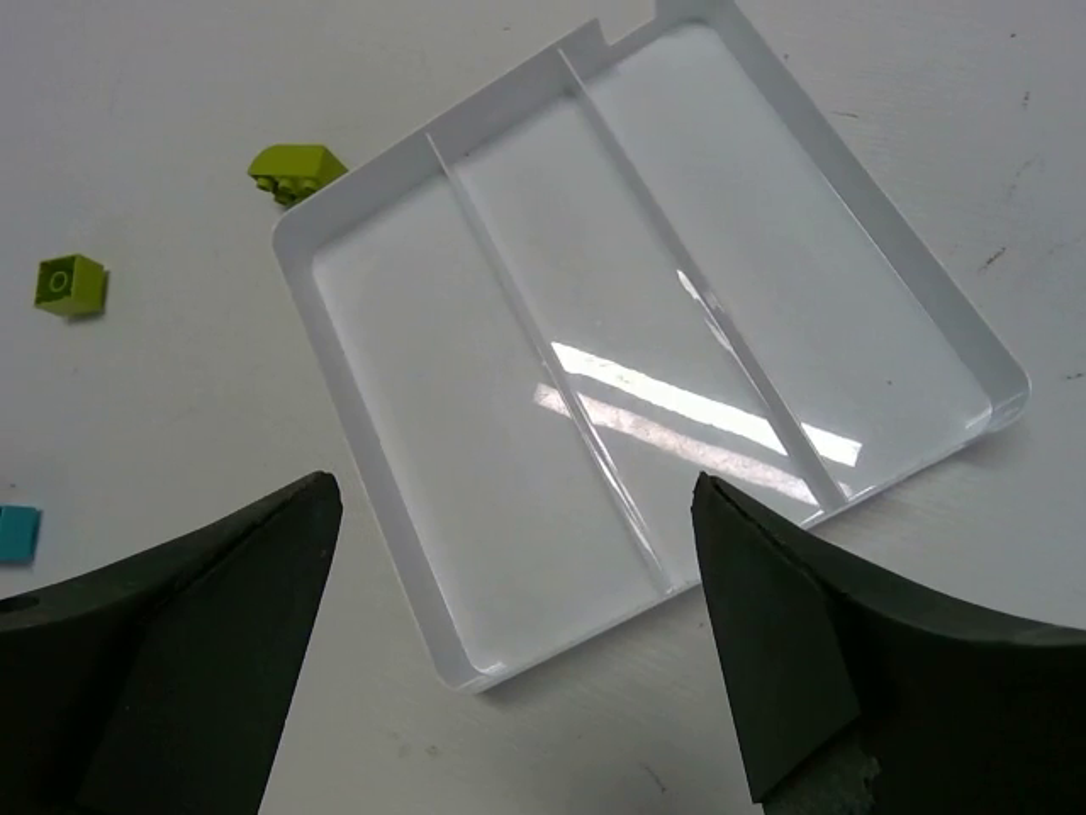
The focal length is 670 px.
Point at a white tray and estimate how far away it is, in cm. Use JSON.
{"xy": [628, 275], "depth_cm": 33.3}
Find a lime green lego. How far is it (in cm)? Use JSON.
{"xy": [289, 170], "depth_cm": 36.8}
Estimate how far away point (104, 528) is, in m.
0.39
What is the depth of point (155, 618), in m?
0.08
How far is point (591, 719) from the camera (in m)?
0.29
